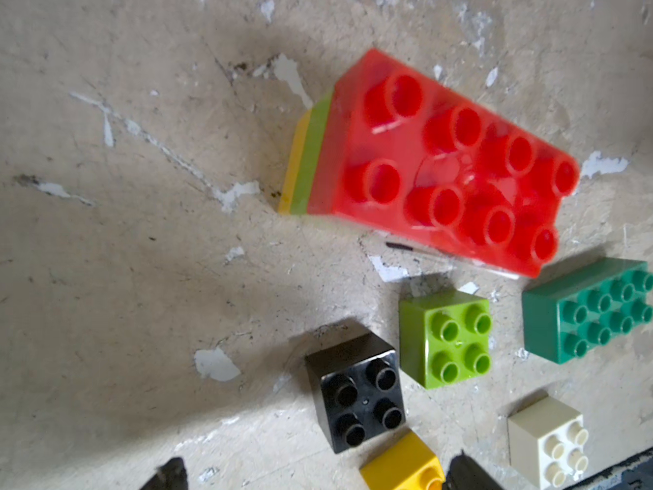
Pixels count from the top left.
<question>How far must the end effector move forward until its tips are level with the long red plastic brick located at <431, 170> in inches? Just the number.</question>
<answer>0.6</answer>
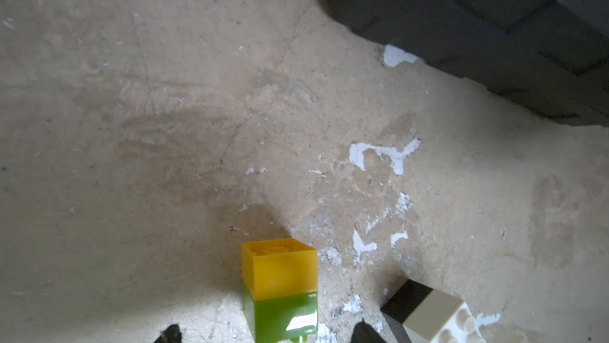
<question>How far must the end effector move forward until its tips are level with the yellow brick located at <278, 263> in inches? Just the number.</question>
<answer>0.9</answer>
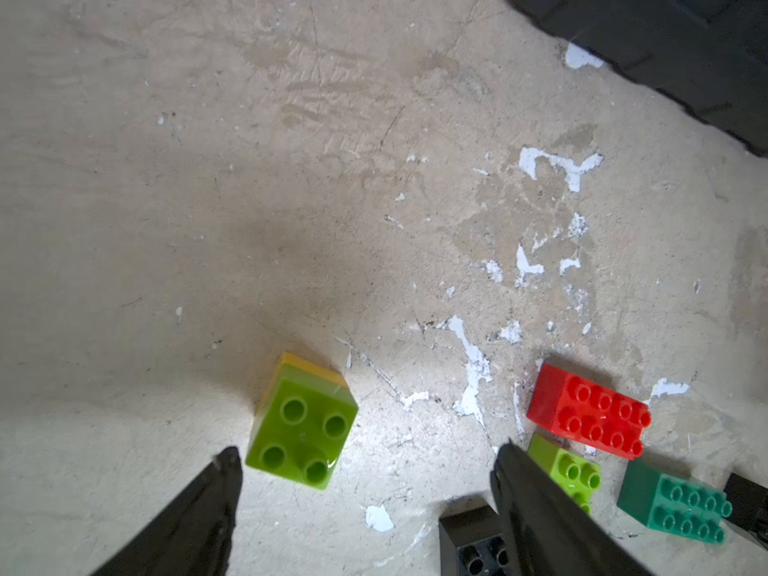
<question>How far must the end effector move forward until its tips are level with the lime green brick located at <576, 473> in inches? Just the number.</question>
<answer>1.8</answer>
